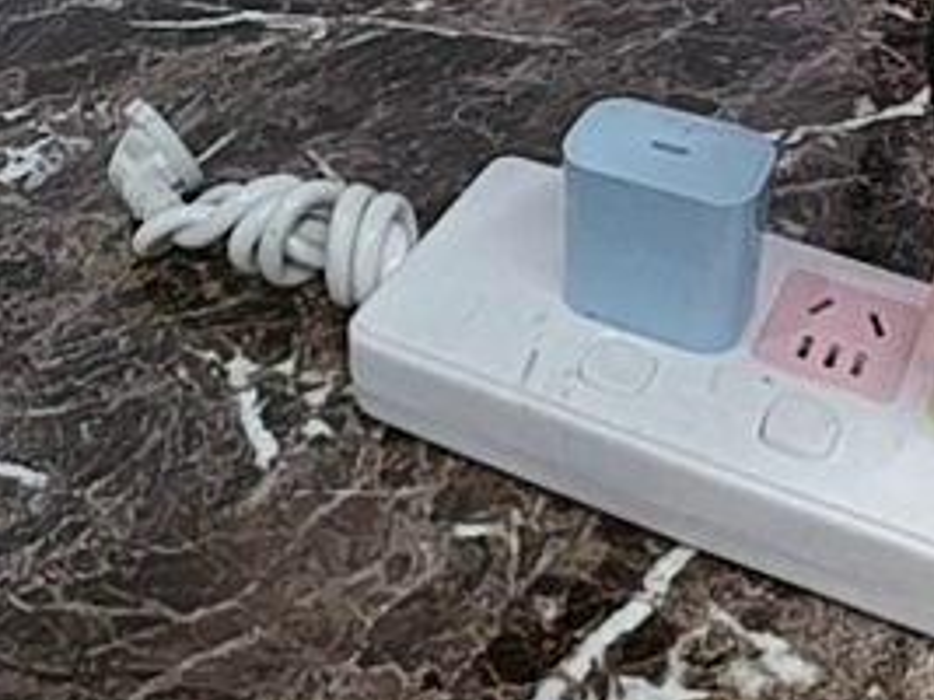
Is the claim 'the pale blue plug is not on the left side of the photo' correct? yes
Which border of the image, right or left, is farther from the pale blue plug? left
